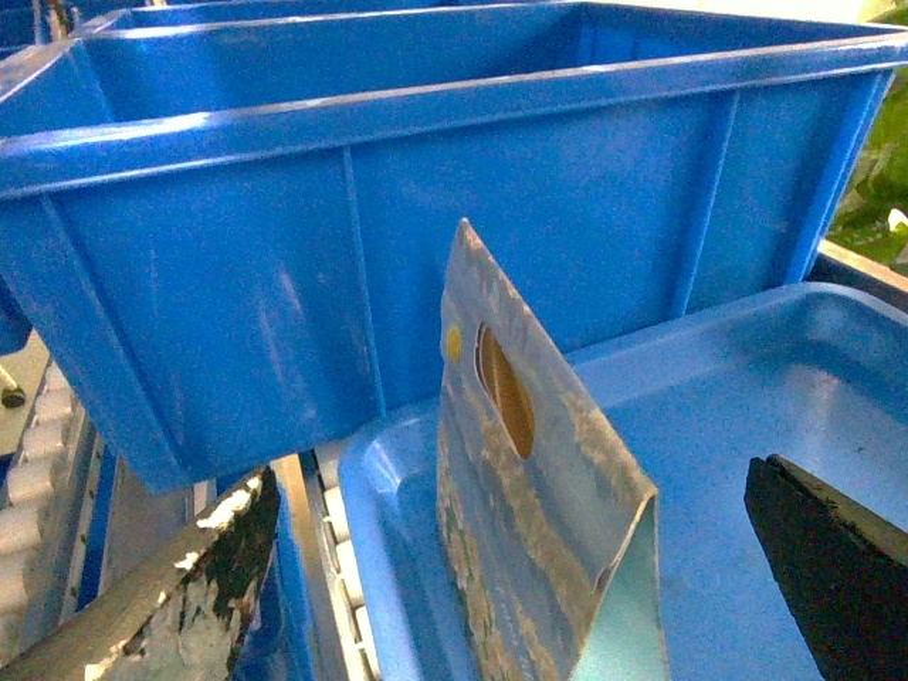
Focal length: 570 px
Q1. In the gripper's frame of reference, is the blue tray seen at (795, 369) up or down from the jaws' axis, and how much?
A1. 119 mm down

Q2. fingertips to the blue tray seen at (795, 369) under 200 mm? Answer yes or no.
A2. No

